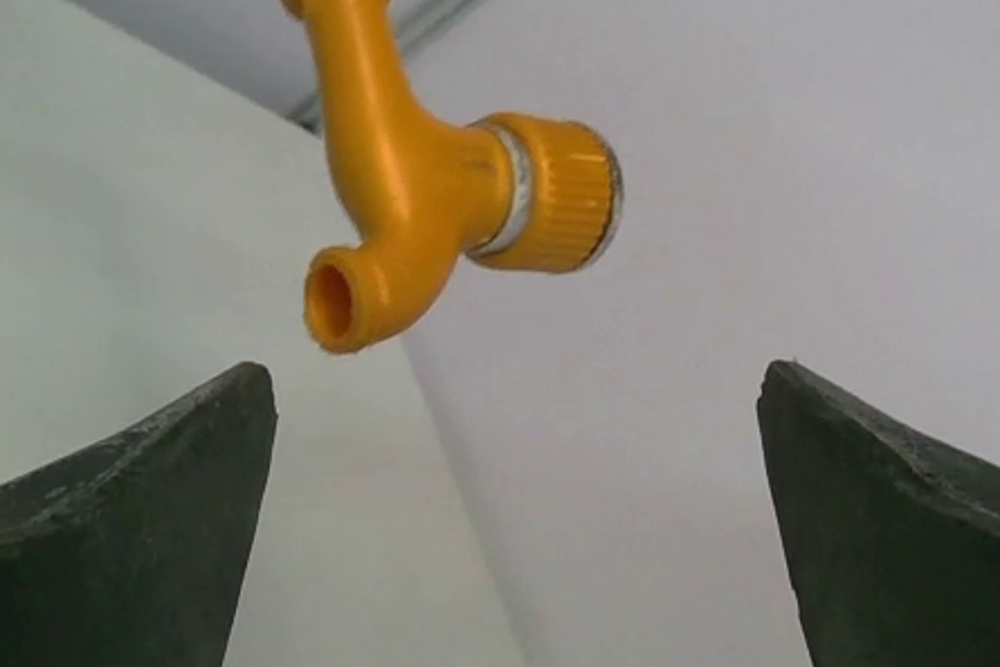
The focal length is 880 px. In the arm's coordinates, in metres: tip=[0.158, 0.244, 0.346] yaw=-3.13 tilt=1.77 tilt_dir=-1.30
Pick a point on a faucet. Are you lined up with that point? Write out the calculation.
Faucet: at (403, 198)
Where the gripper would land if lowered straight down: below the picture
Error right in the picture ~ -0.028 m
Error up in the picture ~ 0.032 m
Picture right, in the arm's axes = (cos(yaw), sin(yaw)) = (cos(-3.13), sin(-3.13)) = (-1.000, -0.012)
Picture up, in the arm's axes = (-sin(yaw), cos(yaw)) = (0.012, -1.000)
Move = error right * picture right + error up * picture up = -0.028 * (-1.000, -0.012) + 0.032 * (0.012, -1.000) = (0.028, -0.032) m
New position = tip + move = (0.158, 0.244) + (0.028, -0.032) = (0.186, 0.212) m
Distance to move = sqrt(0.028**2 + (-0.032)**2) = 0.043 m
Lined up (within 0.02 m)? 0.043 >= 0.02, so no
